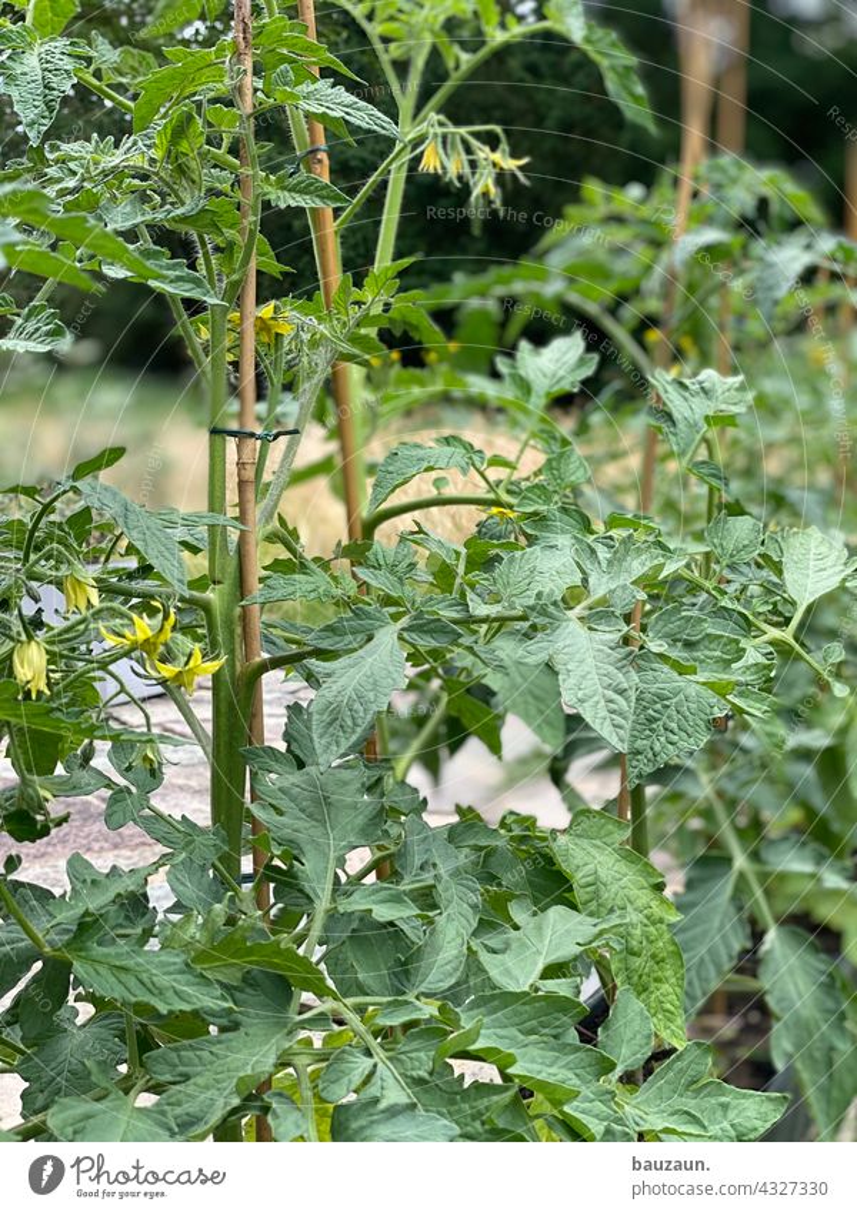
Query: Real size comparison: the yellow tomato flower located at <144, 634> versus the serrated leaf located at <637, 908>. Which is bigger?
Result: The serrated leaf wins.
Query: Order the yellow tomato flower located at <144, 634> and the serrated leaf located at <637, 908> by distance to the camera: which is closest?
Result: the yellow tomato flower
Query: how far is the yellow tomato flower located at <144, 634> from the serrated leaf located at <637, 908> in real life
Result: roughly 274 mm
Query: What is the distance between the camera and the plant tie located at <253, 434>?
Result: 934 mm, roughly.
